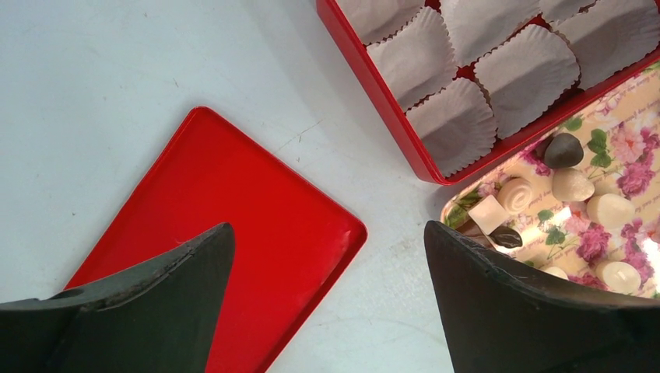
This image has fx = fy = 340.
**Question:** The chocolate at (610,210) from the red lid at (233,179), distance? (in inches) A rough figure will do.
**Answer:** ~13in

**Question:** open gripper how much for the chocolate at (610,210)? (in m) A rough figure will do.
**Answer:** Just about 0.04m.

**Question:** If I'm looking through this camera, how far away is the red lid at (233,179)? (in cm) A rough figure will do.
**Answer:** That's 32cm.

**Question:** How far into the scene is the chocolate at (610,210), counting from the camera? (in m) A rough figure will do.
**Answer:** Its depth is about 0.29m.

